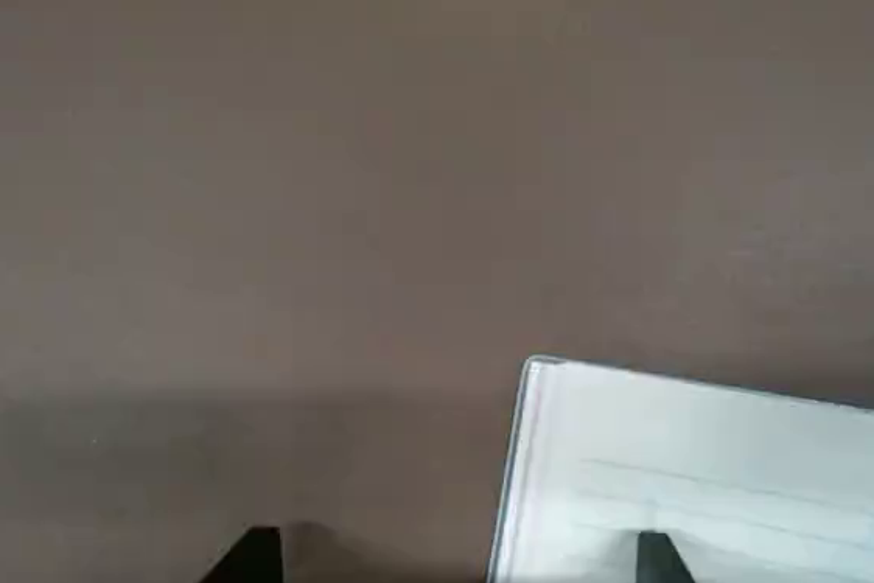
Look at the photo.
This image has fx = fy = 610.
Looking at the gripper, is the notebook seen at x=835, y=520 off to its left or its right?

Right, as far as I can tell.

